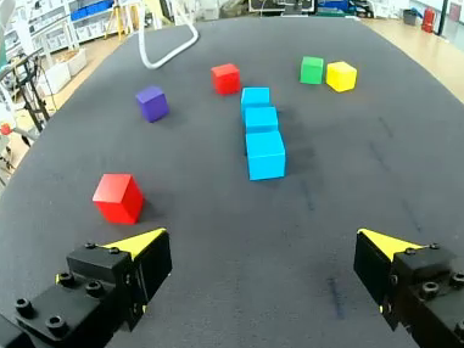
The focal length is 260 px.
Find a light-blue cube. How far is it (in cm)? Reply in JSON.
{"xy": [266, 149], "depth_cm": 21.3}
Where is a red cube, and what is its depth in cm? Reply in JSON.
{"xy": [119, 200], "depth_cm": 16.7}
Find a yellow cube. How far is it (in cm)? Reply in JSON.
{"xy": [341, 76], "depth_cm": 32.9}
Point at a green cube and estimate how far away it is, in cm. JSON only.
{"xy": [311, 73], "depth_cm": 35.0}
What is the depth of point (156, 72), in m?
0.409
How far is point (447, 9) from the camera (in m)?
3.184
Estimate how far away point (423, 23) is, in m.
3.448
